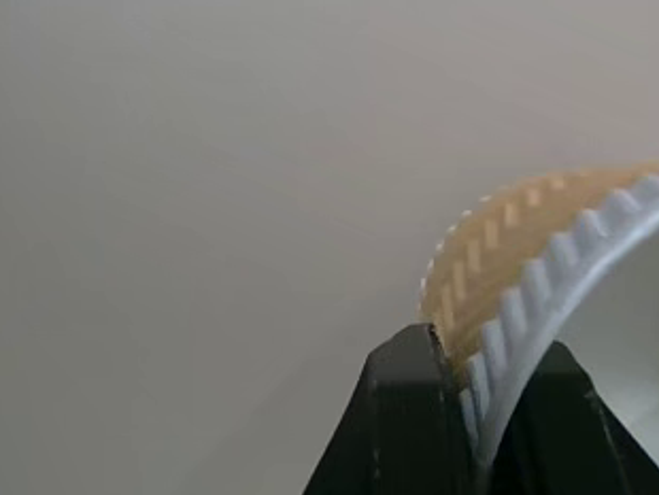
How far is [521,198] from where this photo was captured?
126mm

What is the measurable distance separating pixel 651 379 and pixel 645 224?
7.5cm

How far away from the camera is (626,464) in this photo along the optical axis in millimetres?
67

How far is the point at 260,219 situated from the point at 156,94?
3.0 cm

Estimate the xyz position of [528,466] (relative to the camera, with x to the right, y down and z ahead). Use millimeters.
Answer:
(16, 18, 67)

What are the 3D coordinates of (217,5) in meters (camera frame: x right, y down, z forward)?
(-0.020, -0.045, 0.155)

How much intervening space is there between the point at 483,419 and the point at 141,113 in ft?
0.35

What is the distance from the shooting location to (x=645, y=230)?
0.239 feet

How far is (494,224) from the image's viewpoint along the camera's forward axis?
0.12 m

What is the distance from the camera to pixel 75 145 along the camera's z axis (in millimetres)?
157

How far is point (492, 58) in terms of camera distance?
0.524 ft

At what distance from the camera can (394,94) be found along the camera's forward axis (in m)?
0.16

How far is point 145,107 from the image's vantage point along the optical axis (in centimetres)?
15.7

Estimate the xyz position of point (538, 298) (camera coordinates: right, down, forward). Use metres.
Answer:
(0.018, 0.005, 0.073)

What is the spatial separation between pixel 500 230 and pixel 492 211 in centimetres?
2.5

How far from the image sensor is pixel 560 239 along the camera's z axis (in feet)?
0.25
